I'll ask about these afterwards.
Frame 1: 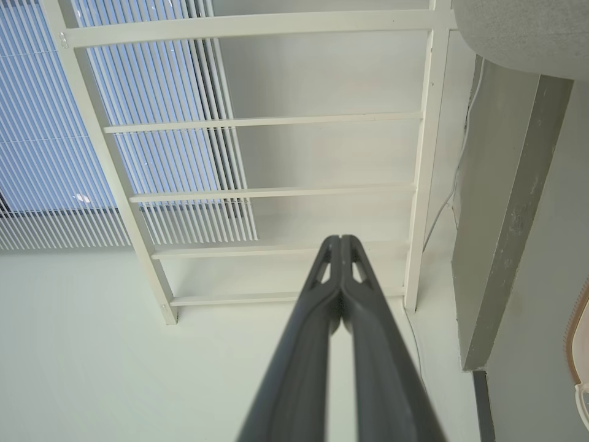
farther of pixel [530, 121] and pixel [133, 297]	Pixel [133, 297].
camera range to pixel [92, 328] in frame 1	1143 millimeters.
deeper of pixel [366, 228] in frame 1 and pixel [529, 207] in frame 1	Pixel [366, 228] in frame 1.
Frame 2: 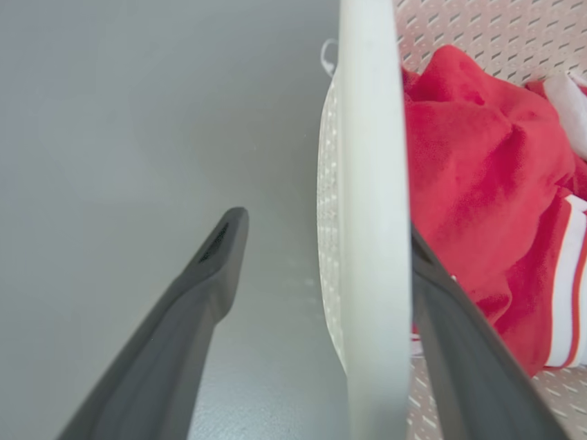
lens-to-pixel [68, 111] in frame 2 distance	361 millimeters.
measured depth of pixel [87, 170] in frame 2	359 millimeters.
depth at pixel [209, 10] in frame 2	383 millimeters.
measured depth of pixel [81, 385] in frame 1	1087 millimeters.
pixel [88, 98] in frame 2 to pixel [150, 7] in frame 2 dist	128 millimeters.
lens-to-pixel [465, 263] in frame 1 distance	900 millimeters.
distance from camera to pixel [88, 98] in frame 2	363 millimeters.
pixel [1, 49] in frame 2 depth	355 millimeters.
